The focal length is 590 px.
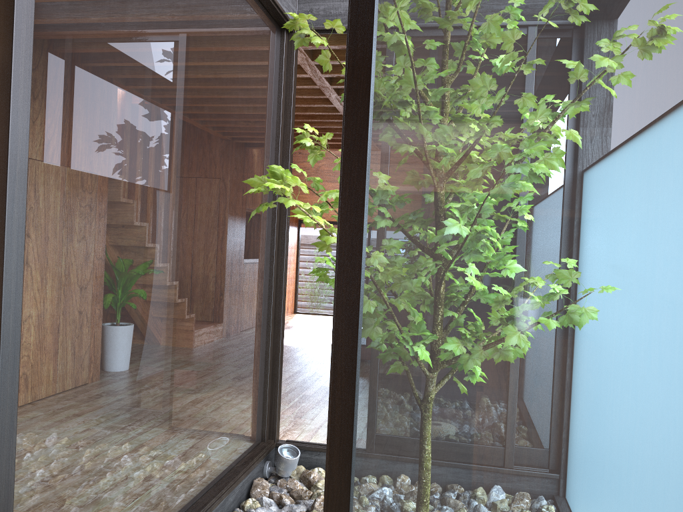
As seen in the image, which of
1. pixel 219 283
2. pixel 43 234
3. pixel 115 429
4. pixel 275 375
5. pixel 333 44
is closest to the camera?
pixel 43 234

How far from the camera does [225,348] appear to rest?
2.66 m

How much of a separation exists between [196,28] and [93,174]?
2.83 feet

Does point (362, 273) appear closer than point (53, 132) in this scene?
Yes

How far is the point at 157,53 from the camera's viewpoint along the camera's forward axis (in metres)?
1.96

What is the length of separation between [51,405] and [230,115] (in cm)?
148

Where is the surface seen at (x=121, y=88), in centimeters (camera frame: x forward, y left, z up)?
(177, 69, 51)

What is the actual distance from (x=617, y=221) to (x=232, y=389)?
2144mm

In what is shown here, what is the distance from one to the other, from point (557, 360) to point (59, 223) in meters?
1.25

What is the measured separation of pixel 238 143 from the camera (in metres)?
2.69

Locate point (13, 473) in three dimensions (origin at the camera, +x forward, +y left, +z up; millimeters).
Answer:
(1313, 749, -474)

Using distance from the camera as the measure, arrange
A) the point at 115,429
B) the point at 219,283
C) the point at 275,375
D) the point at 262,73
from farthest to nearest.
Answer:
the point at 275,375 → the point at 262,73 → the point at 219,283 → the point at 115,429

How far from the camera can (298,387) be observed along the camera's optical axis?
4.62 metres

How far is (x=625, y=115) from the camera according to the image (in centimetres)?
101

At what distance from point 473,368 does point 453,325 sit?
0.27 feet

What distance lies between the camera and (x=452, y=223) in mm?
1062

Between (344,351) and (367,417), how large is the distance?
0.43 feet

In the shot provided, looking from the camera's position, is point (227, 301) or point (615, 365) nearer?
point (615, 365)

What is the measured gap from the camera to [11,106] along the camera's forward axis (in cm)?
125

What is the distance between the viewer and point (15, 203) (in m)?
1.28

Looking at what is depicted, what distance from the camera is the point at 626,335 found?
1008mm

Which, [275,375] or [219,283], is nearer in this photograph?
[219,283]

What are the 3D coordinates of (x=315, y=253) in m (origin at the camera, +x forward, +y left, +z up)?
(9.76, 0.58, 0.11)
